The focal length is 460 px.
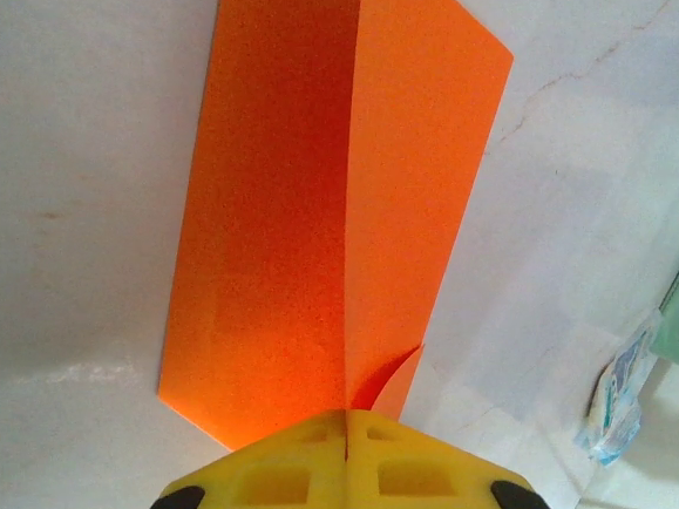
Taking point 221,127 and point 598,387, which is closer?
point 221,127

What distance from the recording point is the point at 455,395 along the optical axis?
0.694ft

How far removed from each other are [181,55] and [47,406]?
7.1cm

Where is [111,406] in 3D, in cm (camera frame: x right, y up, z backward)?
(-4.9, -3.3, -9.7)

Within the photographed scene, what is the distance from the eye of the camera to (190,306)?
0.318 ft

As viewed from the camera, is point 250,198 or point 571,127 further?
point 571,127

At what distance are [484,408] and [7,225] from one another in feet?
0.76

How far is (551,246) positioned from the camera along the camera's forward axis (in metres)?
0.22

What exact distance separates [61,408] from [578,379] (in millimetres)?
359

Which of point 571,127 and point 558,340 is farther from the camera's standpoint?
point 558,340

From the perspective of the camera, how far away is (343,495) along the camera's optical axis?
60mm

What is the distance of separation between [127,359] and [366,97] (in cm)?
7.6

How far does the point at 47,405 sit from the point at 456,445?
7.91 inches

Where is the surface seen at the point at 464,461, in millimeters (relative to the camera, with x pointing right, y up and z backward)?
(19, -31, -68)

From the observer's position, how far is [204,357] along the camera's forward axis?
100mm

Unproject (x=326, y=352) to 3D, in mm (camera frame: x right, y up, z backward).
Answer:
(-3, -24, -112)

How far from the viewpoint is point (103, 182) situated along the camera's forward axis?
0.08 meters

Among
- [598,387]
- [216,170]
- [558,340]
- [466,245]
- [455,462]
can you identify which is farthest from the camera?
[598,387]

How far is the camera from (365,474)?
0.214 feet

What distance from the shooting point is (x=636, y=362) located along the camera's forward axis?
45.6cm

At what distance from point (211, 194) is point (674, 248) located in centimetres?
44.3

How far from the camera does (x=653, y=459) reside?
600mm

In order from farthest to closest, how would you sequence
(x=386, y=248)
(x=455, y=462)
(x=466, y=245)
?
(x=466, y=245), (x=386, y=248), (x=455, y=462)
